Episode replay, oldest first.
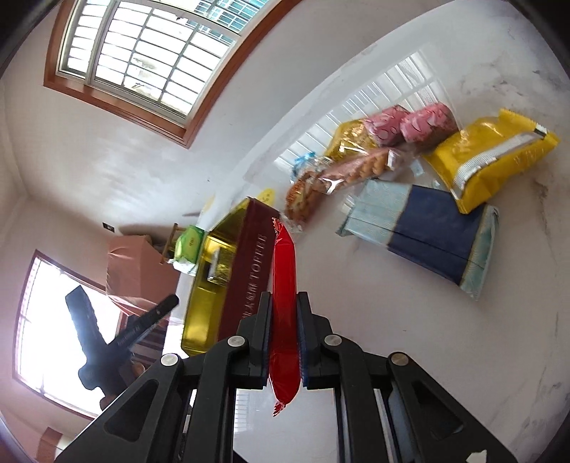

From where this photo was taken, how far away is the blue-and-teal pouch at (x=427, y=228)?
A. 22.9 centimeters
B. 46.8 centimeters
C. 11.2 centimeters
C. 11.2 centimeters
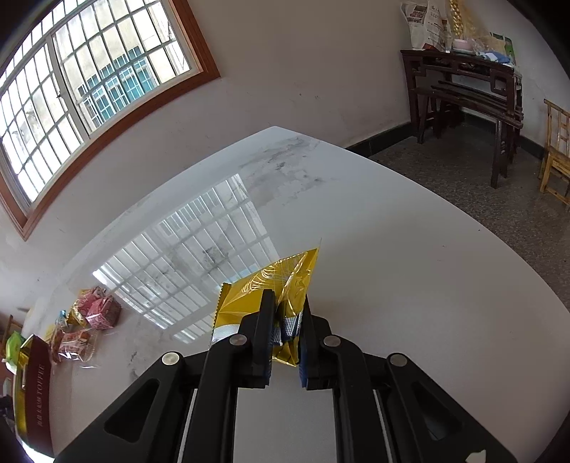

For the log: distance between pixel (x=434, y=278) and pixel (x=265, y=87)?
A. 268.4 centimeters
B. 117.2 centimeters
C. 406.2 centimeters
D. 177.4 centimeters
B. 117.2 centimeters
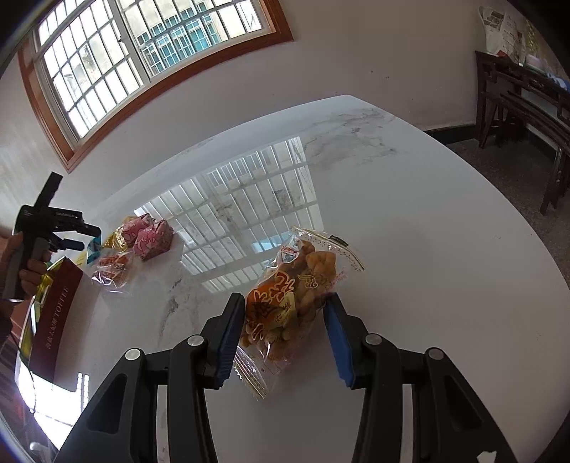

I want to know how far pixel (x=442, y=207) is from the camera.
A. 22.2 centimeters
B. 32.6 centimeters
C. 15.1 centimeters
C. 15.1 centimeters
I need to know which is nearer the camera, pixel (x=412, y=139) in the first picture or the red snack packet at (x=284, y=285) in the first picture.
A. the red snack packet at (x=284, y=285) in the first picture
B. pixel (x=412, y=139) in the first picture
A. the red snack packet at (x=284, y=285) in the first picture
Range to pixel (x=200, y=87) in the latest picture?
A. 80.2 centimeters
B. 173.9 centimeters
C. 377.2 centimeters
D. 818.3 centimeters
A. 80.2 centimeters
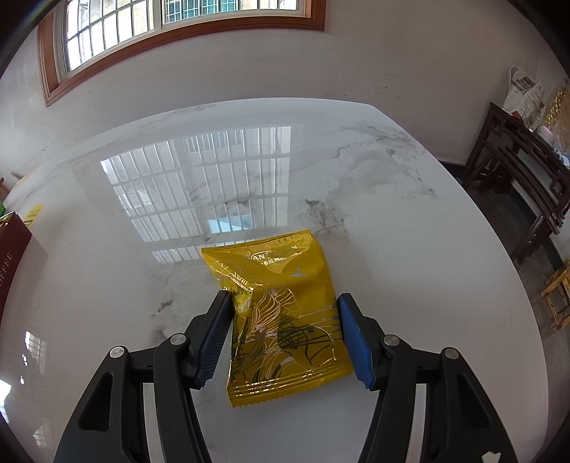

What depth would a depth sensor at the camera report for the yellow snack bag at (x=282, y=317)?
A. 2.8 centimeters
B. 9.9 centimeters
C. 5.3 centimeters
B. 9.9 centimeters
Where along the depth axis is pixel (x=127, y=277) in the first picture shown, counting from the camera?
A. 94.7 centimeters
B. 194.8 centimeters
B. 194.8 centimeters
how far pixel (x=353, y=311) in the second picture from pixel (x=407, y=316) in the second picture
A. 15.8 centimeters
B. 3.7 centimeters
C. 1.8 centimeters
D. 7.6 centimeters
B. 3.7 centimeters
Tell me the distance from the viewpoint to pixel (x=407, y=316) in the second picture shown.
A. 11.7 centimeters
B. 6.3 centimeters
A. 11.7 centimeters
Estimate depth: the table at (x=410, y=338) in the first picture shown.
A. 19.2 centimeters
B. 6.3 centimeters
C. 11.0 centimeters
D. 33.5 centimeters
C. 11.0 centimeters
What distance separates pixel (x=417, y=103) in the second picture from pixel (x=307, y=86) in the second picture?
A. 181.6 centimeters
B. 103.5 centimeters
B. 103.5 centimeters
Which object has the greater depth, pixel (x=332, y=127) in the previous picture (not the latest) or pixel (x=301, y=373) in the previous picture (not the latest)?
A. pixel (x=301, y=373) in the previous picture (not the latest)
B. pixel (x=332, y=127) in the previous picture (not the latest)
B. pixel (x=332, y=127) in the previous picture (not the latest)
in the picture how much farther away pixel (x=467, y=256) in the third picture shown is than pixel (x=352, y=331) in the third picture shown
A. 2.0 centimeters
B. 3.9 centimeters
B. 3.9 centimeters
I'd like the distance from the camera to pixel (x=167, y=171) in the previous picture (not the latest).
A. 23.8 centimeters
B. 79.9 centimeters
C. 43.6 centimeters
C. 43.6 centimeters
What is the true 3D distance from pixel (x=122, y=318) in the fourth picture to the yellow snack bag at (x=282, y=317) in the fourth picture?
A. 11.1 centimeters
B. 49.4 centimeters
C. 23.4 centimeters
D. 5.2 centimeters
A. 11.1 centimeters
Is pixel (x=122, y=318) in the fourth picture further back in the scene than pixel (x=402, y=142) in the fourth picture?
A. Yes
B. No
B. No
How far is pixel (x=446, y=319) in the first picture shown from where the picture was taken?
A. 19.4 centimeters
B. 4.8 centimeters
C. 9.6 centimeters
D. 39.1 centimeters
C. 9.6 centimeters
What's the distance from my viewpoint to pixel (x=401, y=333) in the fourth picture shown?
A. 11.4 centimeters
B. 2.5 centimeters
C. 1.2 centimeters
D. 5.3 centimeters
A. 11.4 centimeters
